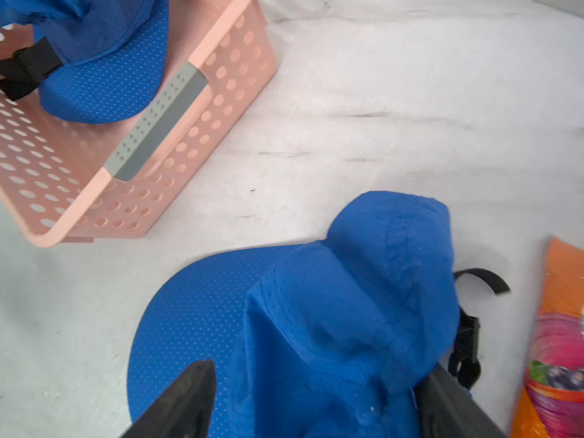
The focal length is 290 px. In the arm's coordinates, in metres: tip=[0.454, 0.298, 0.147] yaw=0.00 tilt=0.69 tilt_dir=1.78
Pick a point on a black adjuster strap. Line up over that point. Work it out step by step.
Black adjuster strap: at (464, 365)
Where the gripper would land: (342, 321)
Offset right in the image: about 0.081 m
Offset up in the image: about -0.023 m
Image right, in the arm's axes = (cos(yaw), sin(yaw)) = (cos(0.00), sin(0.00)) = (1.000, 0.000)
Image up, in the arm's axes = (-sin(yaw), cos(yaw)) = (0.000, 1.000)
Move = offset right * image right + offset up * image up = 0.081 * (1.000, 0.000) + (-0.023) * (0.000, 1.000) = (0.081, -0.023) m
New position = tip + move = (0.454, 0.298) + (0.081, -0.023) = (0.535, 0.275) m
Distance to move = sqrt(0.081^2 + (-0.023)^2) = 0.084 m
Lined up before moving (within 0.02 m)? 0.084 >= 0.02, so no
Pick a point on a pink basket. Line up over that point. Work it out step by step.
Pink basket: at (39, 157)
Where the gripper would land: (342, 321)
Offset right in the image: about -0.259 m
Offset up in the image: about 0.122 m
Image right, in the arm's axes = (cos(yaw), sin(yaw)) = (cos(0.00), sin(0.00)) = (1.000, 0.000)
Image up, in the arm's axes = (-sin(yaw), cos(yaw)) = (0.000, 1.000)
Move = offset right * image right + offset up * image up = -0.259 * (1.000, 0.000) + 0.122 * (0.000, 1.000) = (-0.259, 0.122) m
New position = tip + move = (0.454, 0.298) + (-0.259, 0.122) = (0.195, 0.420) m
Distance to move = sqrt((-0.259)^2 + 0.122^2) = 0.286 m
Lined up before moving (within 0.02 m)? 0.286 >= 0.02, so no
